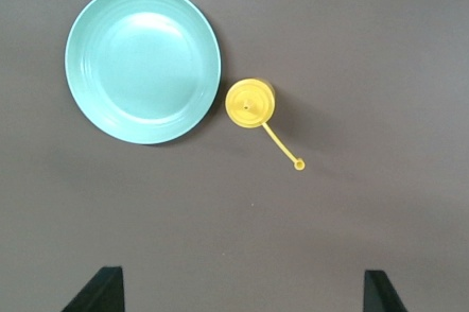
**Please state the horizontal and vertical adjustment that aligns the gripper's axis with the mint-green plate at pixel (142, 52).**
Left: 15.7 cm and up: 11.6 cm.

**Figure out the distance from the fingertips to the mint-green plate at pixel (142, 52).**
43.3 cm.

